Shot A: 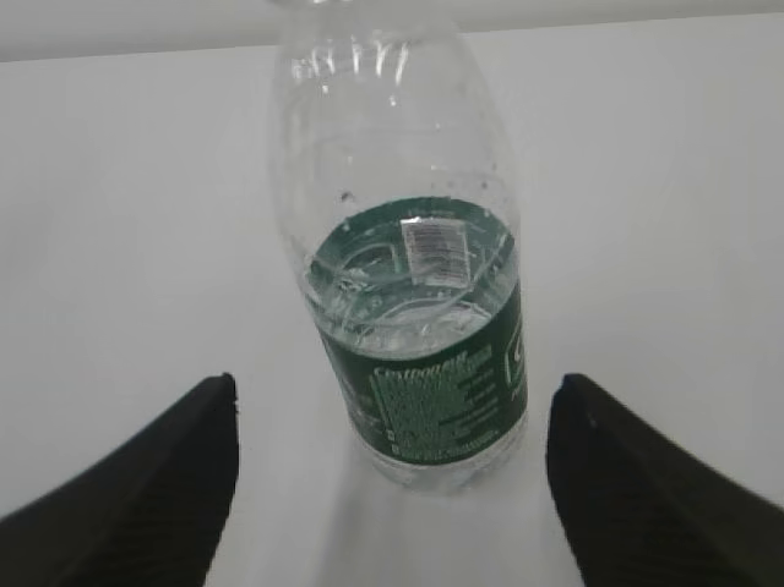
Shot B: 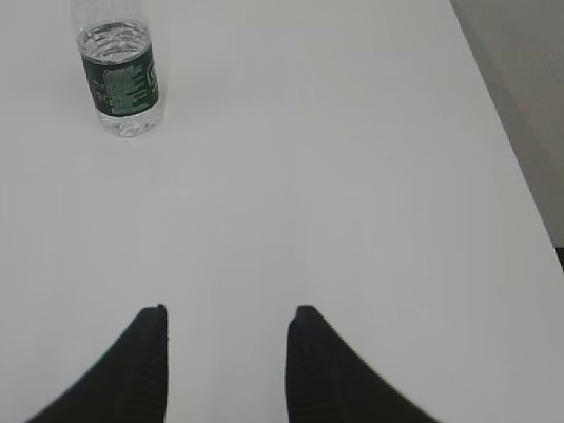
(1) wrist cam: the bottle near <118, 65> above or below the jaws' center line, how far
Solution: Go 11 mm up.
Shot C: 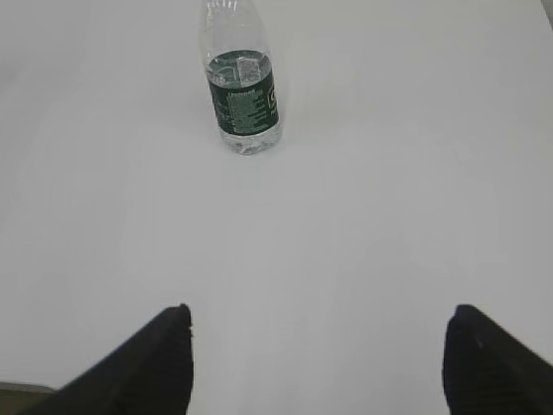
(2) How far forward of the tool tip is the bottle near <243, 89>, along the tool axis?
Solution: The bottle near <243, 89> is 334 mm ahead.
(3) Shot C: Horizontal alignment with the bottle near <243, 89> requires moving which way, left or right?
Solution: Left.
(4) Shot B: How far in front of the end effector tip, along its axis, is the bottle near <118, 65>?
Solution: 328 mm more.
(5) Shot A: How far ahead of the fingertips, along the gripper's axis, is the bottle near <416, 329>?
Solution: I'd say 26 mm.
